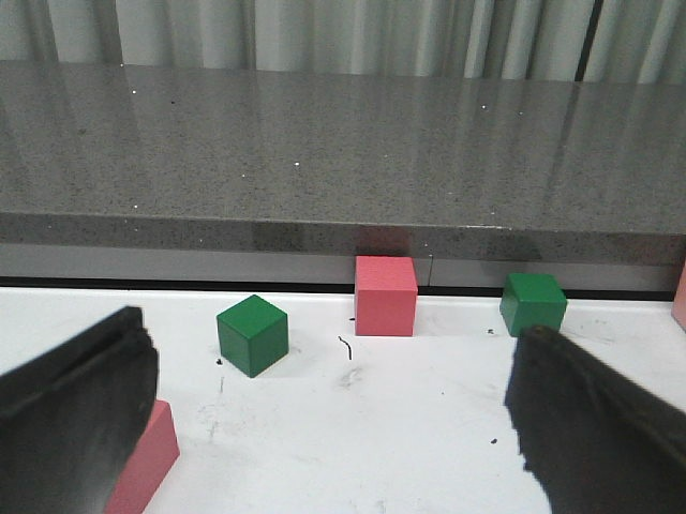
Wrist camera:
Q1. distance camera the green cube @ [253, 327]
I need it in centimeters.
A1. It's 47.3 cm away.

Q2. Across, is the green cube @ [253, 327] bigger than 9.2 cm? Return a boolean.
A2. false

